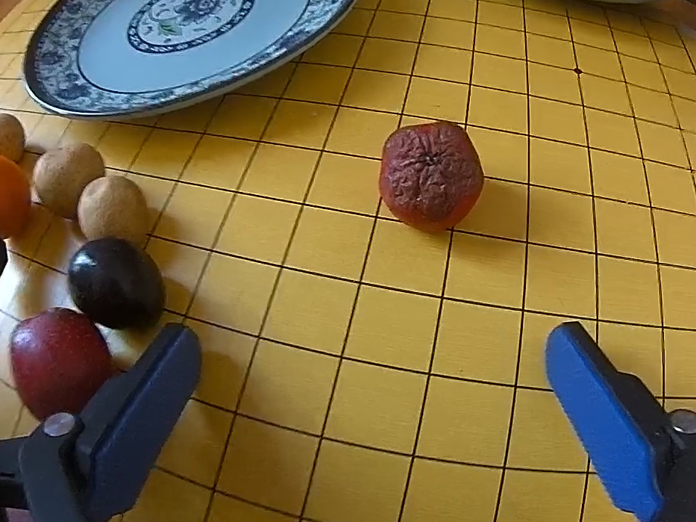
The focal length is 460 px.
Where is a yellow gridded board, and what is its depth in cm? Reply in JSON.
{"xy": [372, 484], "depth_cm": 9.7}
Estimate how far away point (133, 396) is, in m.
0.074
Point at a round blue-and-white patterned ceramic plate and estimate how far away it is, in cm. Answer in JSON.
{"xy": [198, 9], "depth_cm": 20.1}
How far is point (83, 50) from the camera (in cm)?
18.6
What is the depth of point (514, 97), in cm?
17.0
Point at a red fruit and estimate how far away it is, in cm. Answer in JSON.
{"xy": [430, 174], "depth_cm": 11.8}
